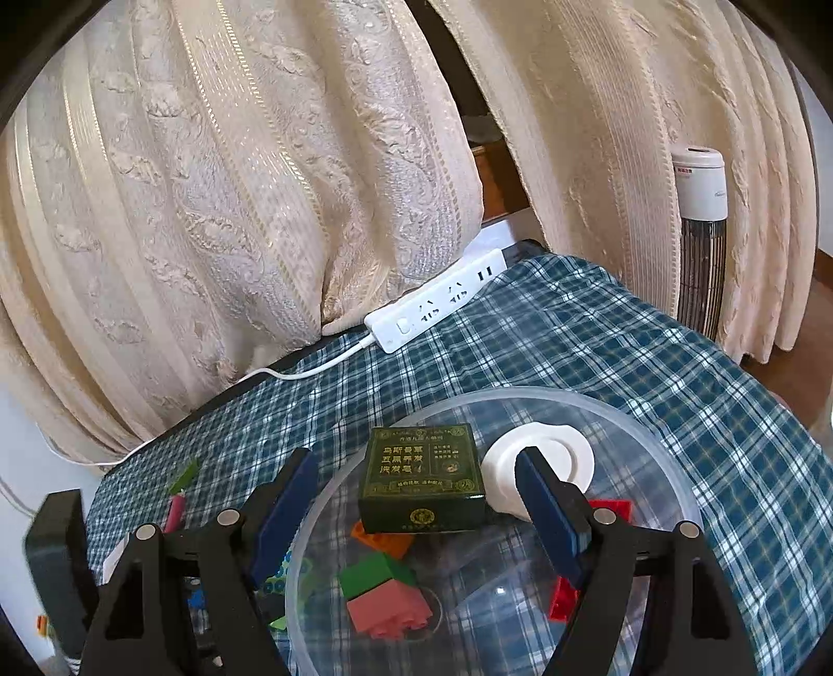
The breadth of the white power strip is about forty-six millimetres.
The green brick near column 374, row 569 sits one hundred forty-three millimetres from the camera.
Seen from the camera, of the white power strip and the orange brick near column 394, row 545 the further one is the white power strip.
